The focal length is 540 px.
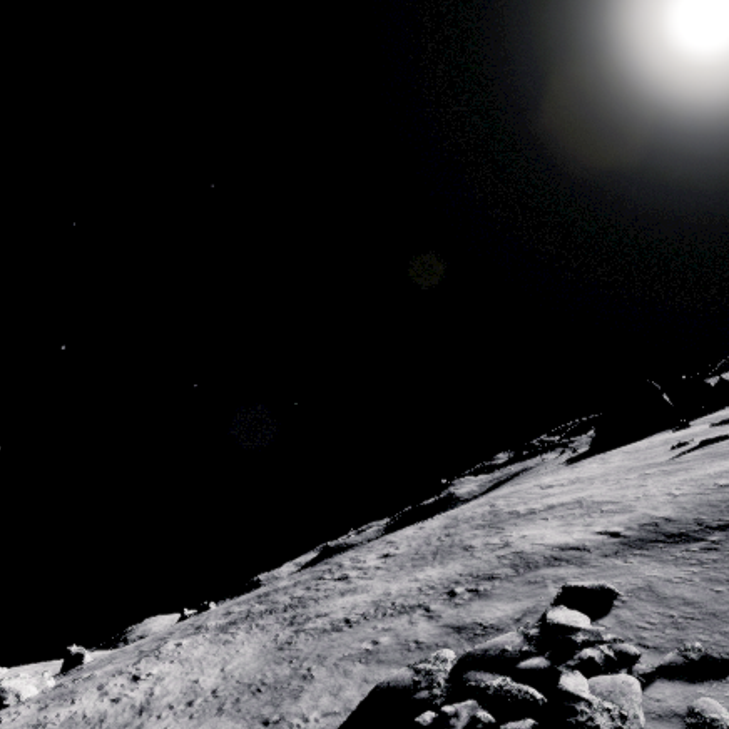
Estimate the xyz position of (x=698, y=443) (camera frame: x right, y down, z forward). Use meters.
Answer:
(22.65, 5.36, 37.30)

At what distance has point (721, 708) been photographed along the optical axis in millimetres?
8537

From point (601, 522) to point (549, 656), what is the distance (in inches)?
436

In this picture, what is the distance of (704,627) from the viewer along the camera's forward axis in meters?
10.9

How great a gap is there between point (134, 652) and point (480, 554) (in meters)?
17.3

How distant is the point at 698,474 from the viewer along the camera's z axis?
74.1 feet

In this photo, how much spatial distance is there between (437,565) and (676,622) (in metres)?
12.2

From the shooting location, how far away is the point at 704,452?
101ft

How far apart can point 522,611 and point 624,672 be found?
3.96 meters

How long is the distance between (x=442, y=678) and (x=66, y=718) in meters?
13.5

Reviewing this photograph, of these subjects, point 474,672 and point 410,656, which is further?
point 410,656

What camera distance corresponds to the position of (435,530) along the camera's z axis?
31695 millimetres

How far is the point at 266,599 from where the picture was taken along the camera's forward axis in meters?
28.9

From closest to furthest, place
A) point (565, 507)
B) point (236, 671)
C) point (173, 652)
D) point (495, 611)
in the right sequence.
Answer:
point (495, 611), point (236, 671), point (173, 652), point (565, 507)

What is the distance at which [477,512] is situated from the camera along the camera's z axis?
112ft

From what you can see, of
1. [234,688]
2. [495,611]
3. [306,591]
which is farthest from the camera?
[306,591]

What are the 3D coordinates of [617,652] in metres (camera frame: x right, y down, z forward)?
(4.78, 5.45, 10.55)

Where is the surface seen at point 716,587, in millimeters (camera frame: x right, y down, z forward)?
(7803, 4943, 12351)

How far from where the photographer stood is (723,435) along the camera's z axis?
38524mm

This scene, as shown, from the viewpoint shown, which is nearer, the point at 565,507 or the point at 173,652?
the point at 173,652

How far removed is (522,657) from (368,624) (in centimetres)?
733

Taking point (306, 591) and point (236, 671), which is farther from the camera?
point (306, 591)

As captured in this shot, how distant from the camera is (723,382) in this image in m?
41.7
